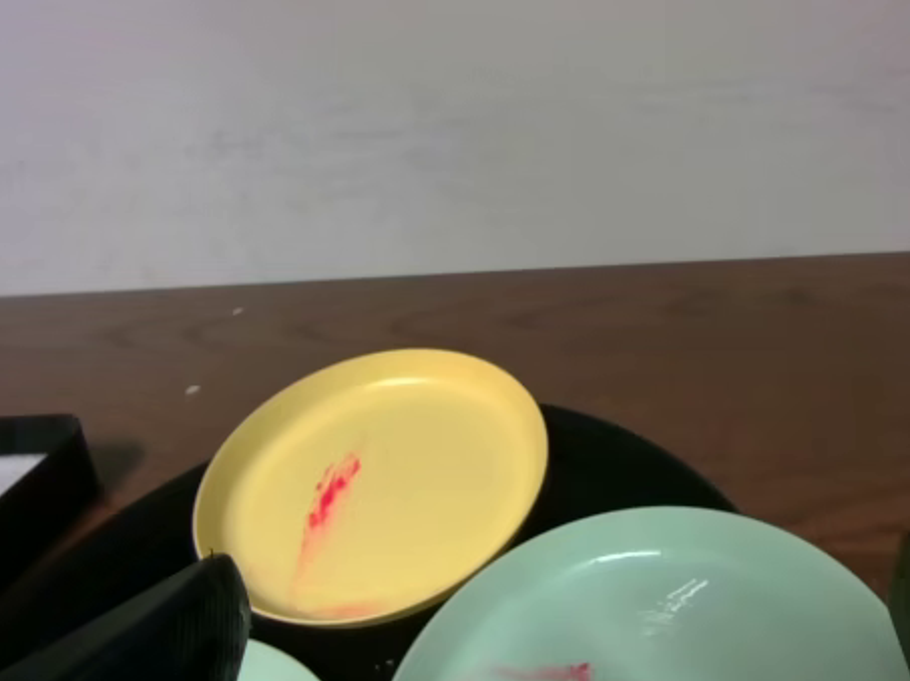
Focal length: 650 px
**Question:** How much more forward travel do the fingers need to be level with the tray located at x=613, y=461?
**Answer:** Looks like 22.5 cm.

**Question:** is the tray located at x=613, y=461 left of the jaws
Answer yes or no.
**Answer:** No

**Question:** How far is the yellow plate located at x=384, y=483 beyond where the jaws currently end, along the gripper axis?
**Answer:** 22.2 cm in the pointing direction.

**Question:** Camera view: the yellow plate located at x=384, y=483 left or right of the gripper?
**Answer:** Confirmed: left.

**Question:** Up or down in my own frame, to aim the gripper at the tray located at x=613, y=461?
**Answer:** To aim directly at the tray located at x=613, y=461, the end effector must shift, in its own frame, down.

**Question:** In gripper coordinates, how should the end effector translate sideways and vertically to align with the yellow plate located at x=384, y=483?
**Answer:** Go 9.1 cm to the left and 13.7 cm down.

